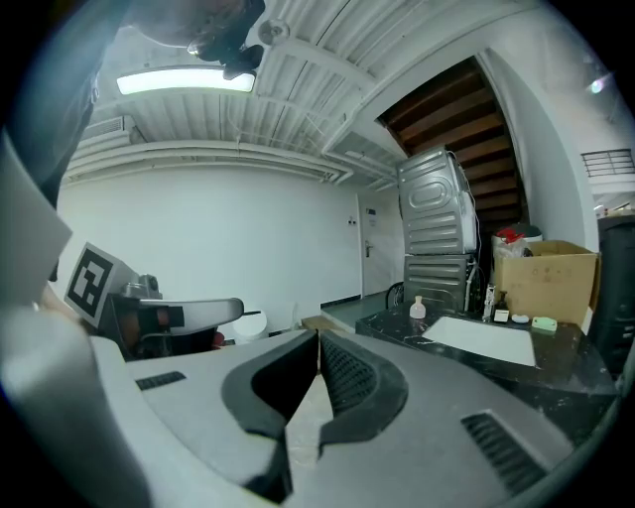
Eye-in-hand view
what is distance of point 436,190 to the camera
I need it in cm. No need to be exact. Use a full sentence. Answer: Point 436,190 is at a depth of 90 cm.
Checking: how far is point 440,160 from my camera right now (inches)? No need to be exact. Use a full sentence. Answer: The camera is separated from point 440,160 by 32 in.
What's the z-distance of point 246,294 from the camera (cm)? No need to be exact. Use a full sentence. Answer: Seen from the camera, point 246,294 lies at a depth of 188 cm.
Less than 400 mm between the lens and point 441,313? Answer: no
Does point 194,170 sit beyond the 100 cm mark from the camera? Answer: yes
